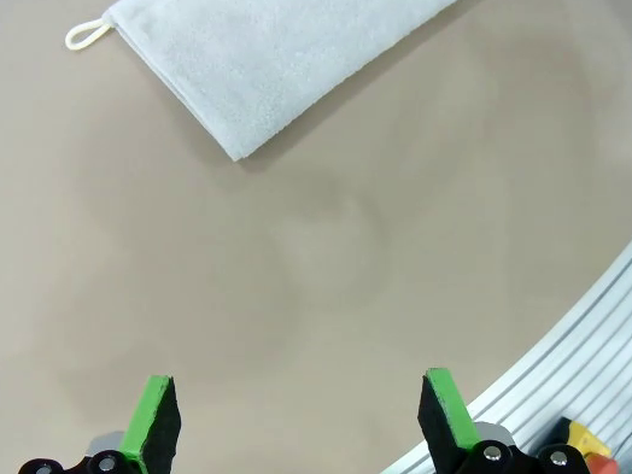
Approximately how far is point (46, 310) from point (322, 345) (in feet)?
0.722

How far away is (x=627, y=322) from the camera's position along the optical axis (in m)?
0.467

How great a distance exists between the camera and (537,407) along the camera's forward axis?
0.468 meters

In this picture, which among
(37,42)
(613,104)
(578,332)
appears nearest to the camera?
(37,42)

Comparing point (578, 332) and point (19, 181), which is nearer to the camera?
point (19, 181)

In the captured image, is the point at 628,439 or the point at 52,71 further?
the point at 628,439

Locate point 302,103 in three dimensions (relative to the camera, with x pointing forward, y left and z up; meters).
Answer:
(0.298, 0.009, 0.094)

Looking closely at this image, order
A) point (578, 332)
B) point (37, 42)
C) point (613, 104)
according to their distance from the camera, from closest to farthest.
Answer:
point (37, 42) < point (613, 104) < point (578, 332)

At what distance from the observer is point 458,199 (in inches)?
12.12

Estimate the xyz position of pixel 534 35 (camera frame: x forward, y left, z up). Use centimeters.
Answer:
(30.2, -17.9, 16.6)

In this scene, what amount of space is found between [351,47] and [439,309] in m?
0.201

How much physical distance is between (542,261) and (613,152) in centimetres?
12.1

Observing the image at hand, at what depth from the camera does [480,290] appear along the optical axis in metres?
0.313

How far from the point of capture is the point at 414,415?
31.8 centimetres

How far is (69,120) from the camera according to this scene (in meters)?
0.289

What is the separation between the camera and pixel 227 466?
0.314 metres

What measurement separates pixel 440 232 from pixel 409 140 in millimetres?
69

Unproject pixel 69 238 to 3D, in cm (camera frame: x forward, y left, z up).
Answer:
(29.6, 18.6, 0.1)

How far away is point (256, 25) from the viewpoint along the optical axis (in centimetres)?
29.2

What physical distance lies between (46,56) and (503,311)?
0.415 meters

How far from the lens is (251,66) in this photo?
0.294m

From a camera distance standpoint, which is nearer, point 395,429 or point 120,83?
point 120,83

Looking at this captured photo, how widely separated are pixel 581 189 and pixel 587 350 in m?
0.268
